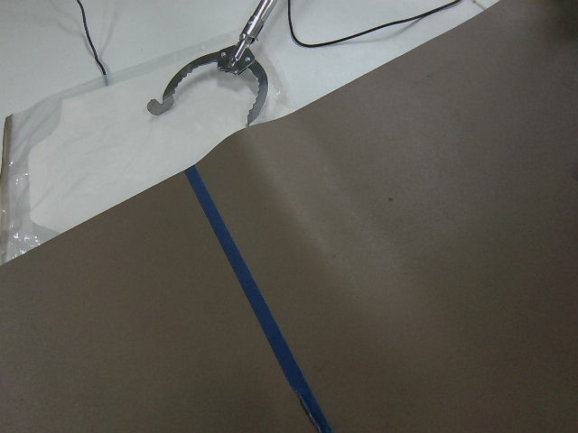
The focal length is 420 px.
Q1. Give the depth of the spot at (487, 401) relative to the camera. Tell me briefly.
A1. The z-distance from the camera to the spot at (487, 401) is 9.5 inches.

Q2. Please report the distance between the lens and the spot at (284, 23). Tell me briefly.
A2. The spot at (284, 23) appears at a camera distance of 22.7 inches.

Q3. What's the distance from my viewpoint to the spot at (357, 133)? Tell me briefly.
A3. Relative to the camera, the spot at (357, 133) sits at a depth of 13.5 inches.

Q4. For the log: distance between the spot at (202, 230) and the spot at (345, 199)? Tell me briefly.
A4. Taking depth into account, the spot at (202, 230) and the spot at (345, 199) are 4.4 inches apart.

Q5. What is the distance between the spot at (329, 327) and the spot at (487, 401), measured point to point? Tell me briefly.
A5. The real-world distance between the spot at (329, 327) and the spot at (487, 401) is approximately 3.9 inches.

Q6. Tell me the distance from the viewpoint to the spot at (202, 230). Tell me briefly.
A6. Looking through the camera, the spot at (202, 230) is about 12.7 inches away.

